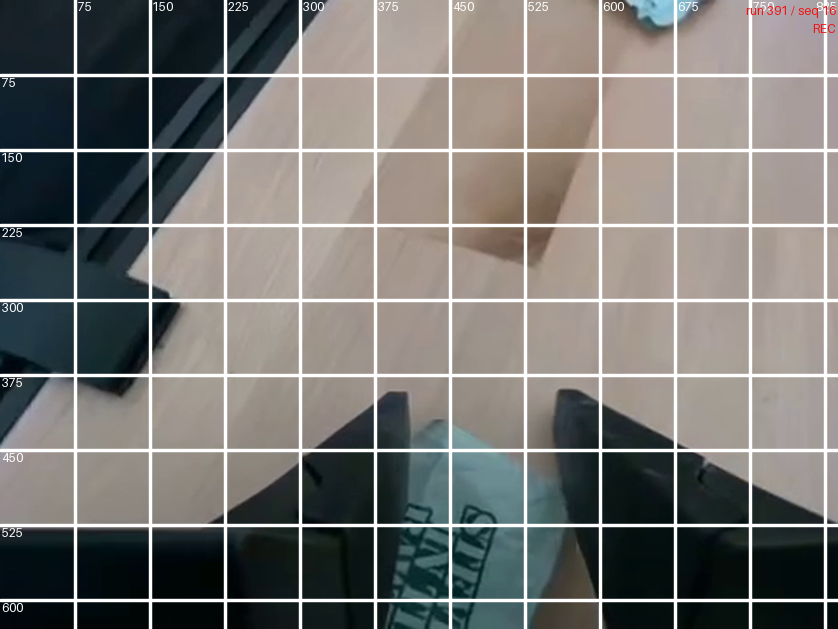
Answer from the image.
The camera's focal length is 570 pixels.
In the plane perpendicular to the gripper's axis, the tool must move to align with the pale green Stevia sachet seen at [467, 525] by 0 cm to the left and 1 cm down.
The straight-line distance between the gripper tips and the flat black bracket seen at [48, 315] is 9 cm.
